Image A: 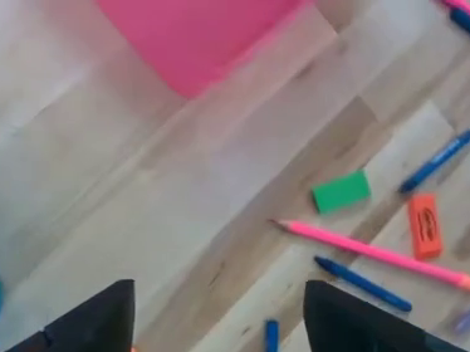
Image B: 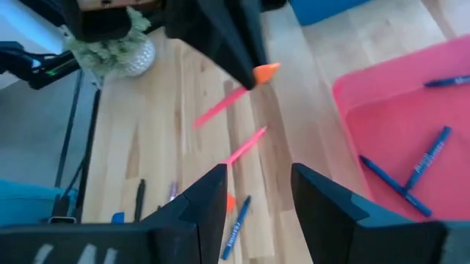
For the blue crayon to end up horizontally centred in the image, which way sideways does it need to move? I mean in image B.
left
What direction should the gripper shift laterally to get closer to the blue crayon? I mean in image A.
right
